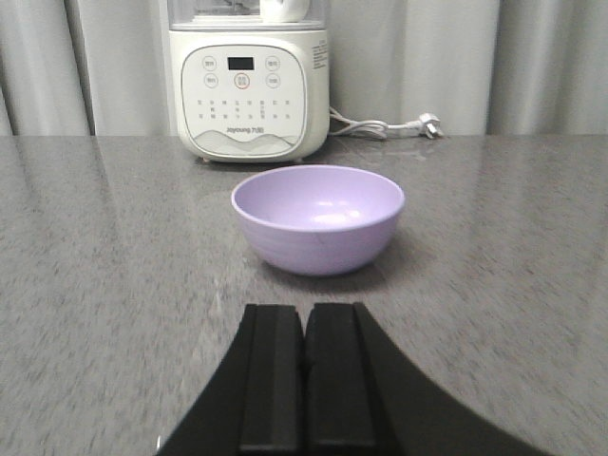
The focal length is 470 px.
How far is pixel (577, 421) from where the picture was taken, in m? 0.238 metres
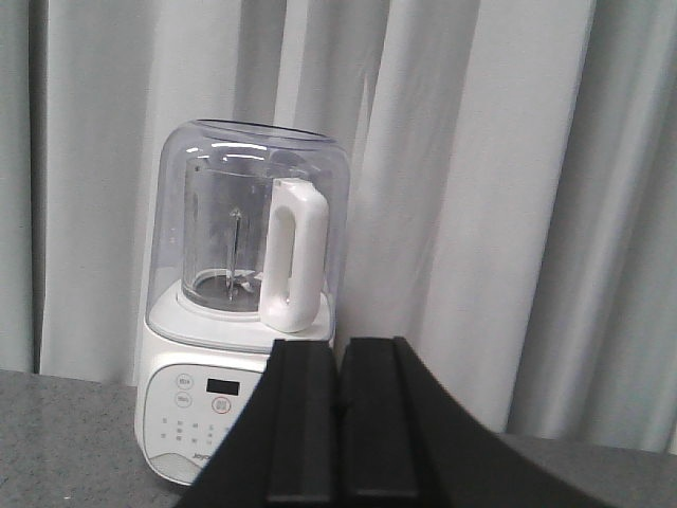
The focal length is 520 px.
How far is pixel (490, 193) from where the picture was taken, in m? 0.656 metres
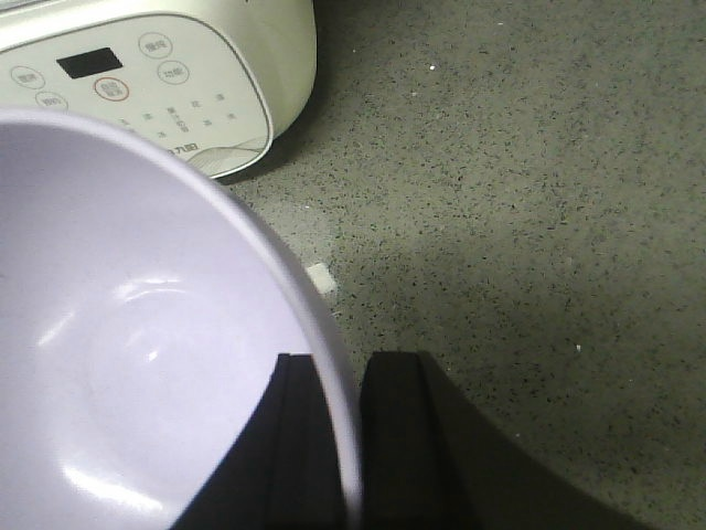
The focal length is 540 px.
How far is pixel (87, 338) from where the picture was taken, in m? 0.160 metres
